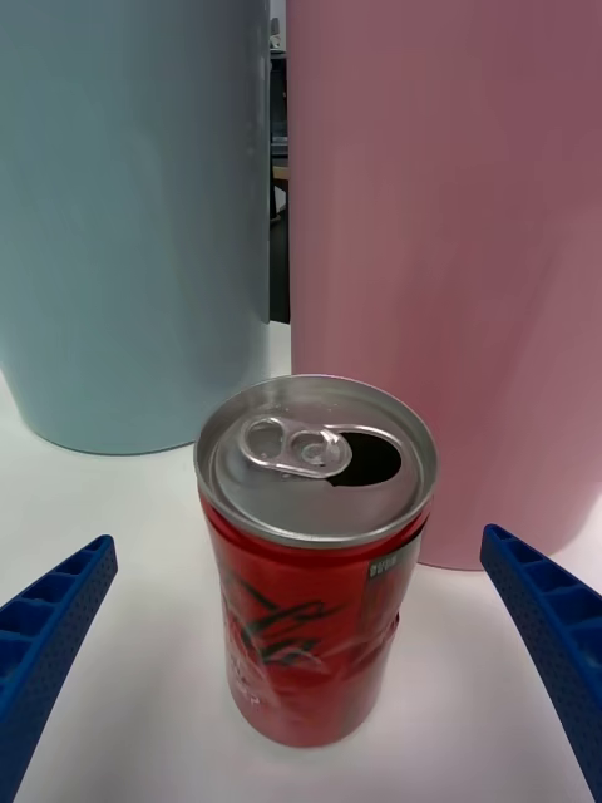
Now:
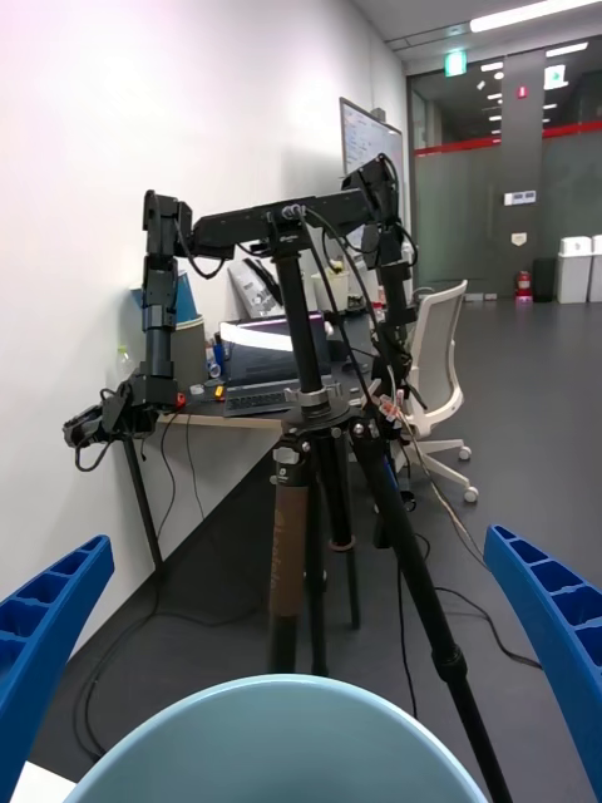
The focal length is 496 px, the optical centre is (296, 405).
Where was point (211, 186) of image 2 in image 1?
out of view
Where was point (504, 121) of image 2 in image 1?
out of view
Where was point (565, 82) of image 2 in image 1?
out of view
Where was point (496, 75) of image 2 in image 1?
out of view
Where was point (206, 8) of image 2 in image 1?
out of view
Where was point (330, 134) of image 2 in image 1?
out of view
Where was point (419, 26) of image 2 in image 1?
out of view
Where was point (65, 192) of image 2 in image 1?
out of view
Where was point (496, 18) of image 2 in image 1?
out of view
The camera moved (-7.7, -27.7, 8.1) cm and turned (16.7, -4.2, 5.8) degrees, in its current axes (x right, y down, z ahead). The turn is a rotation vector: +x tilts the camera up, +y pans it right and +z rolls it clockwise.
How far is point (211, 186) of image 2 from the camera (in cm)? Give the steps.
Same point in image 1: out of view, so can't triangulate
Depth ≈ 209.1 cm
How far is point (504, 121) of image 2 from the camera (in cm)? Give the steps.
Same point in image 1: out of view, so can't triangulate
Depth ≈ 559.7 cm
